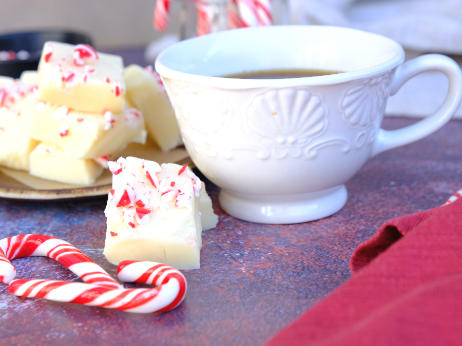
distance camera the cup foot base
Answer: Around 33.6 centimeters.
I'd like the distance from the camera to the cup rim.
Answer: Its depth is about 29.9 centimeters.
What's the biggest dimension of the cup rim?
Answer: Approximately 9.3 centimeters.
